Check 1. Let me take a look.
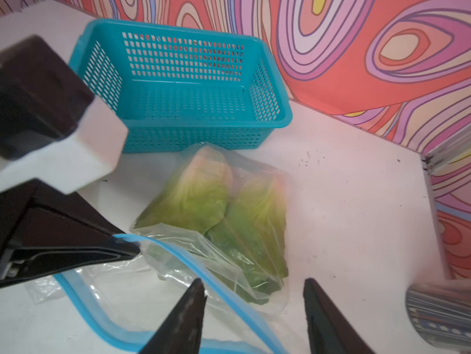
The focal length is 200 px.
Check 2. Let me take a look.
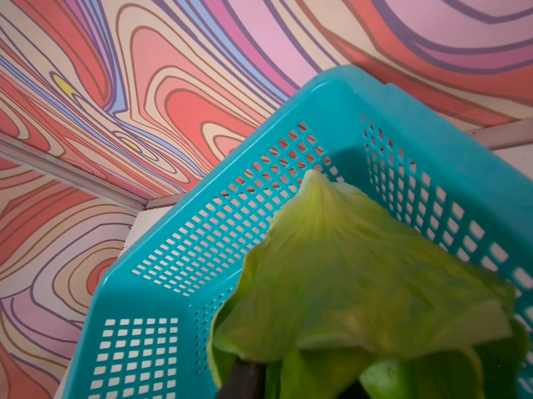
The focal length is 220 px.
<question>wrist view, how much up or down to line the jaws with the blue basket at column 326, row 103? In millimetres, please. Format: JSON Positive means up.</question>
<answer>{"up_mm": 72}</answer>
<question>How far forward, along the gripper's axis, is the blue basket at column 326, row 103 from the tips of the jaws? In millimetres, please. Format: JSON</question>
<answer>{"result_mm": 125}</answer>
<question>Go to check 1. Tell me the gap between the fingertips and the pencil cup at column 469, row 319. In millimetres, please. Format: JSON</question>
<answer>{"result_mm": 344}</answer>
